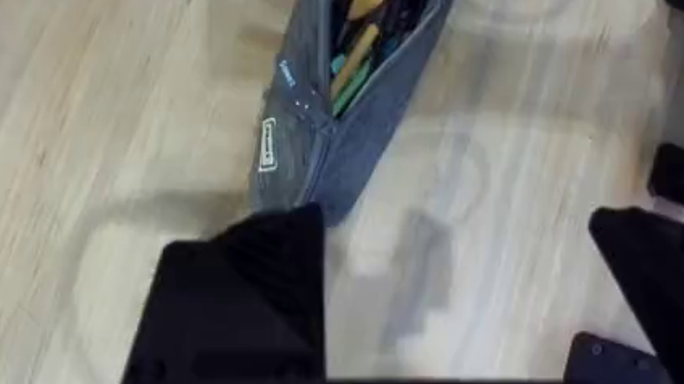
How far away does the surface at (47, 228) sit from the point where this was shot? 42.4 cm
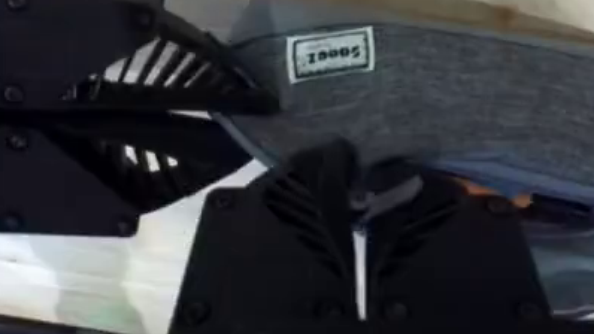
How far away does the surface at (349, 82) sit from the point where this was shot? 21.5 cm
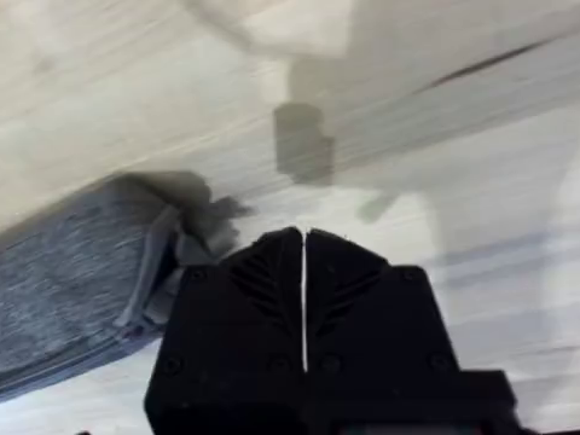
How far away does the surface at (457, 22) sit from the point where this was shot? 19.0 cm
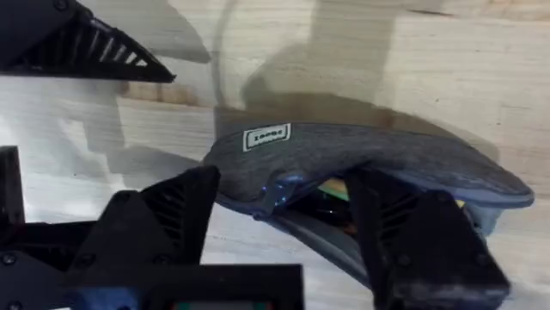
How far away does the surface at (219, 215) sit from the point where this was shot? 31.8 cm
